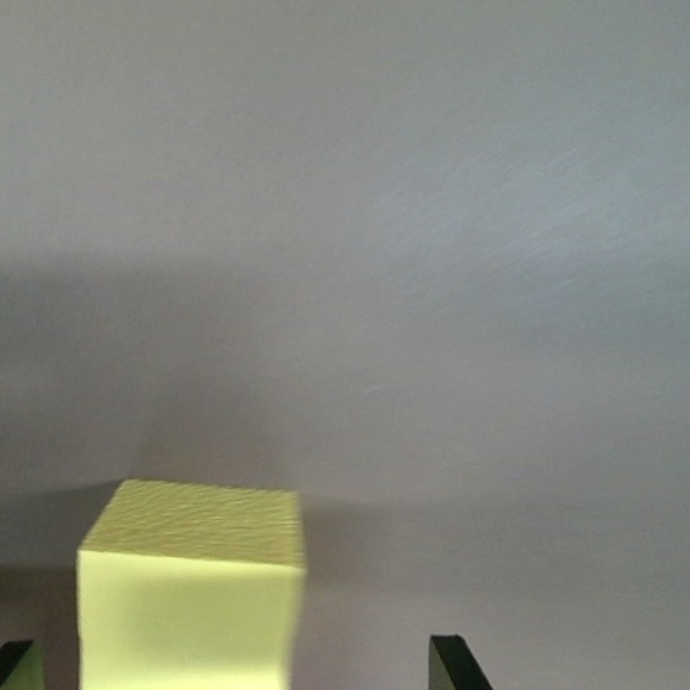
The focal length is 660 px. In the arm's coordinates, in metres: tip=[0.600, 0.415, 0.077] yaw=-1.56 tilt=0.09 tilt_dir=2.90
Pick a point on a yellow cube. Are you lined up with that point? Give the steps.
Yellow cube: pixel (189, 619)
Going straight down, the gripper lands at: (240, 616)
Offset right in the image: about -0.014 m
Offset up in the image: about -0.001 m
Image right, in the arm's axes = (cos(yaw), sin(yaw)) = (cos(-1.56), sin(-1.56)) = (0.011, -1.000)
Image up, in the arm's axes = (-sin(yaw), cos(yaw)) = (1.000, 0.011)
Move = offset right * image right + offset up * image up = -0.014 * (0.011, -1.000) + (-0.001) * (1.000, 0.011) = (-0.001, 0.014) m
Goal = tip + move = (0.600, 0.415) + (-0.001, 0.014) = (0.599, 0.429) m
Distance to move = sqrt((-0.001)^2 + 0.014^2) = 0.014 m
Lined up (within 0.02 m)? 0.014 < 0.02, so yes
